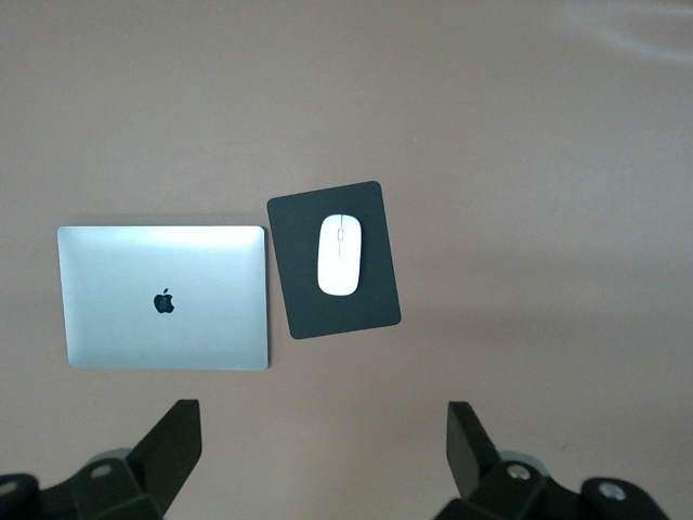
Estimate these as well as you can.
distance from fingertips to the white mouse at (340, 230): 43cm
